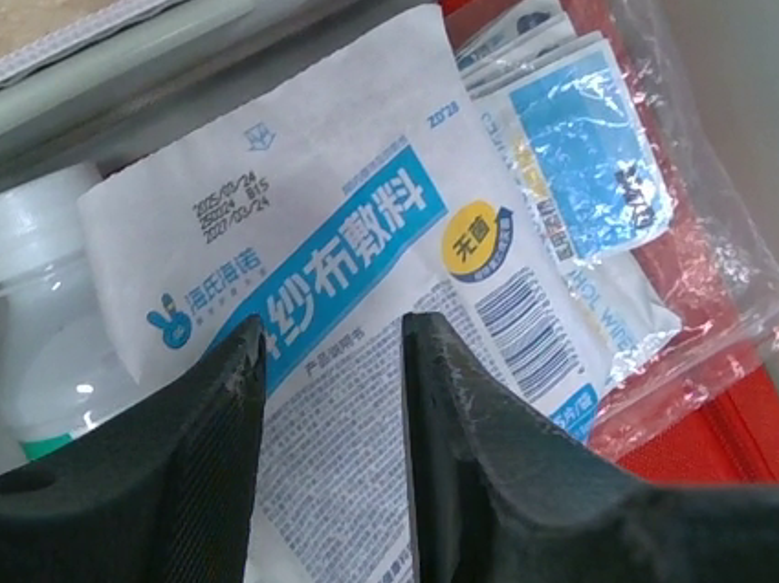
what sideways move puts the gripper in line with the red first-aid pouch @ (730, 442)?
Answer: Right: 10.5 cm.
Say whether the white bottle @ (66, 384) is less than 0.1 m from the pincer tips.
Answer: Yes.
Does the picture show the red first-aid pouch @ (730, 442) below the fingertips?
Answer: Yes.
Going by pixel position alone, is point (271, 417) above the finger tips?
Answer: No.
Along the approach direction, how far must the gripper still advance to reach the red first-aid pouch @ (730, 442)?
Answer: 1.7 cm.
